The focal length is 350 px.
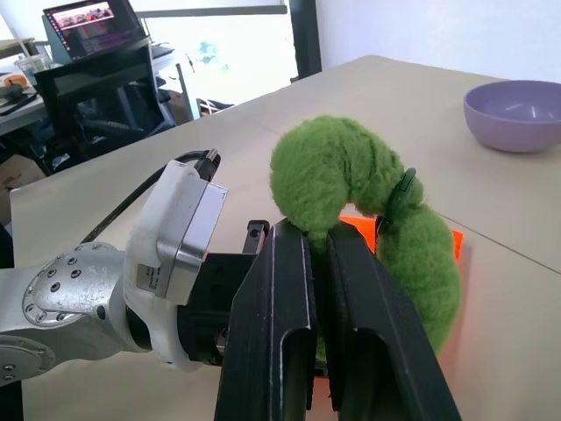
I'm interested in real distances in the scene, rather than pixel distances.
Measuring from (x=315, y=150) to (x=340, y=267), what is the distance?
0.031 metres

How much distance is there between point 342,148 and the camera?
8.9 centimetres

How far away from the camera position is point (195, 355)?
17.7 cm

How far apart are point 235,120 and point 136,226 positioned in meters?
0.564

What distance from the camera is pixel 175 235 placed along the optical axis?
0.132m

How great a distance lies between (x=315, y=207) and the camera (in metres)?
0.086

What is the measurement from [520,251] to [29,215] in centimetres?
61.5

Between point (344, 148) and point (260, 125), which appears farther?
point (260, 125)

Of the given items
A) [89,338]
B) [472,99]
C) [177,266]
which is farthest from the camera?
[472,99]

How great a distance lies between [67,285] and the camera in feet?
0.613

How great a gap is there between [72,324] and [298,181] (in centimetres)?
15.7

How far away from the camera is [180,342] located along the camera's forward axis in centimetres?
17.5

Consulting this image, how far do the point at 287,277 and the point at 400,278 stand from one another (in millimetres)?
45

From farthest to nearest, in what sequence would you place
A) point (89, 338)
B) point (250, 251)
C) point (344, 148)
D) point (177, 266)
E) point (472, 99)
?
1. point (472, 99)
2. point (250, 251)
3. point (89, 338)
4. point (177, 266)
5. point (344, 148)

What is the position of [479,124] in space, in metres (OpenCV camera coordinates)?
(0.262, -0.111, 0.441)

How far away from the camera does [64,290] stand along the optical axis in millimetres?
185

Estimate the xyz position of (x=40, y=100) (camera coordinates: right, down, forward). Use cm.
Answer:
(-78.2, -36.5, 113.8)

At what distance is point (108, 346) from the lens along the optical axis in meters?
0.190

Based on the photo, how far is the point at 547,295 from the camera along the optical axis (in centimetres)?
26.7

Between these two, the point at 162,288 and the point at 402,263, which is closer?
the point at 402,263

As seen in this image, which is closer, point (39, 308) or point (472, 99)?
point (39, 308)

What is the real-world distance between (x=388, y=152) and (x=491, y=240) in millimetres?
289

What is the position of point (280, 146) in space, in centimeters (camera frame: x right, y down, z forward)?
(0.1, -1.7, 9.2)
